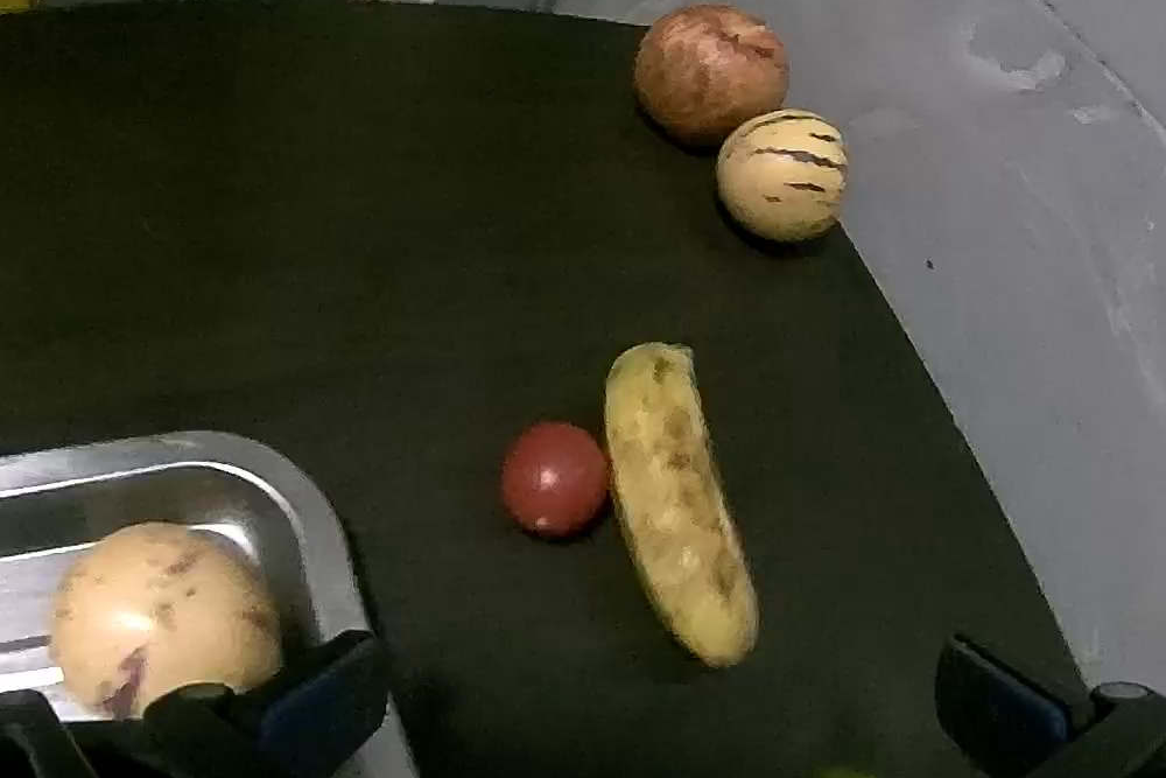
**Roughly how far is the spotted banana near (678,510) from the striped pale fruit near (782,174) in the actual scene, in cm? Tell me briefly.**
It's about 15.4 cm.

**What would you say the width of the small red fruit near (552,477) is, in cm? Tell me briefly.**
Around 2.9 cm, I'd say.

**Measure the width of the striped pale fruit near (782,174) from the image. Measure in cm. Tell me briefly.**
About 5.1 cm.

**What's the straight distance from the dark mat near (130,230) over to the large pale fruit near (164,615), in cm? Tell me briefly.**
About 16.0 cm.

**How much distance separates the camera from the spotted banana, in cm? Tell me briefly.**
22.2 cm from the camera.

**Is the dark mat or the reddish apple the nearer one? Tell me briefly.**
The dark mat, I think.

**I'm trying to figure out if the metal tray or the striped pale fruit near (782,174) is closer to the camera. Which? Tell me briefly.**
The metal tray.

